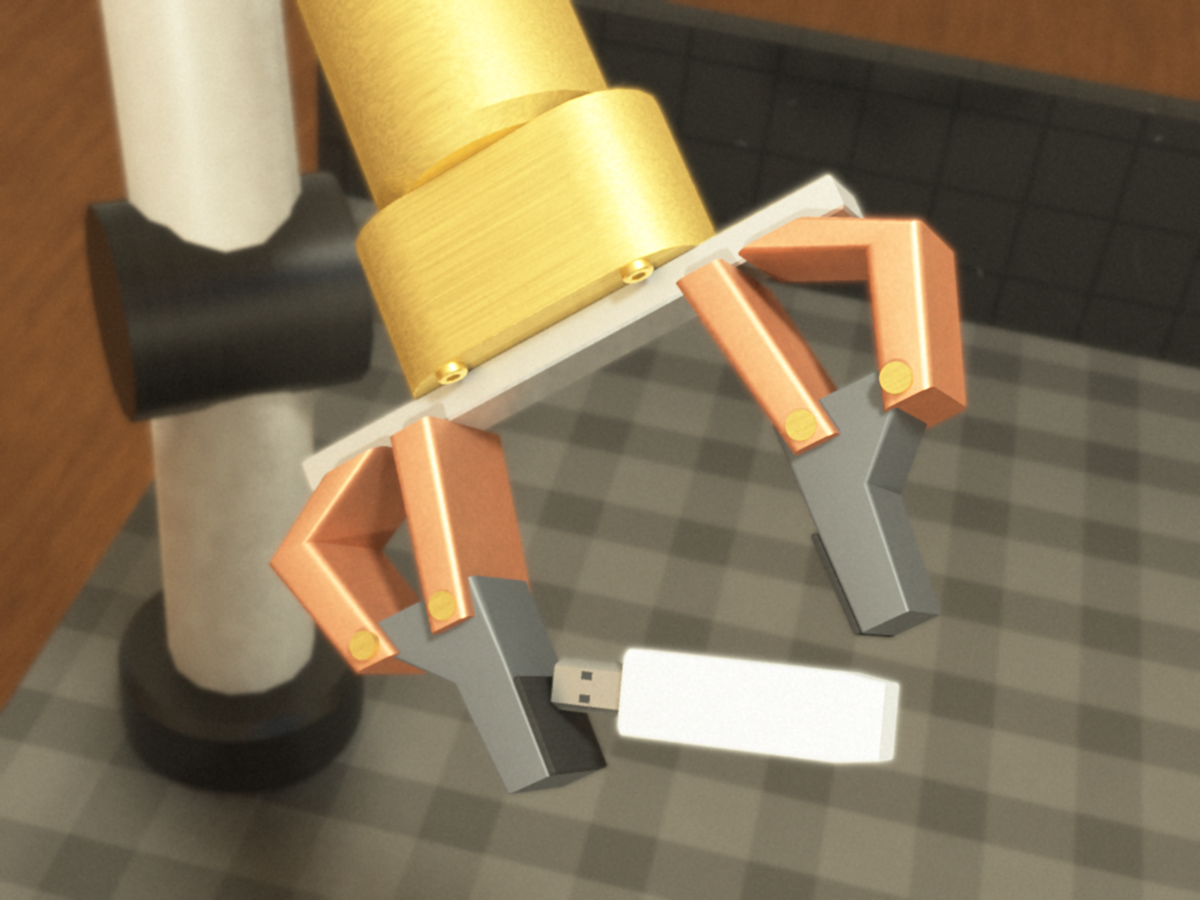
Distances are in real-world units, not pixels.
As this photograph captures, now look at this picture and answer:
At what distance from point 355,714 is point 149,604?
0.084m

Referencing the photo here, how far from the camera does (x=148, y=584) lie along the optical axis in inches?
28.49

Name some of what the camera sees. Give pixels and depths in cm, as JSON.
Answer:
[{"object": "plug", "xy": [736, 704], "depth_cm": 27.1}]

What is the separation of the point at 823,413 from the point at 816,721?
4.4 cm

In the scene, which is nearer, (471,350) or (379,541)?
(471,350)

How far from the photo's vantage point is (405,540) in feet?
2.482

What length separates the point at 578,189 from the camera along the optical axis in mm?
281

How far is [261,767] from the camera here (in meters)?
0.638

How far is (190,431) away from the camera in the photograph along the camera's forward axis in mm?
566

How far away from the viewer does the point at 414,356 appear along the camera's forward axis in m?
0.291

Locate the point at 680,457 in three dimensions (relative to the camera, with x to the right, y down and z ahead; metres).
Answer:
(0.035, 0.003, 0.814)

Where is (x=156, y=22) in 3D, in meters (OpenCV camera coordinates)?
(-0.121, -0.117, 0.506)

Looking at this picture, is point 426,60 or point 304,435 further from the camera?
point 304,435

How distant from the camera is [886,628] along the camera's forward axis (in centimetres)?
26.6

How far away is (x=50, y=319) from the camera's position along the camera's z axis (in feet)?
6.160

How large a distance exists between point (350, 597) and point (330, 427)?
52.4cm

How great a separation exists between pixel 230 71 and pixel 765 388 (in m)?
0.296

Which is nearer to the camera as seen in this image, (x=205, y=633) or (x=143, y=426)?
(x=205, y=633)
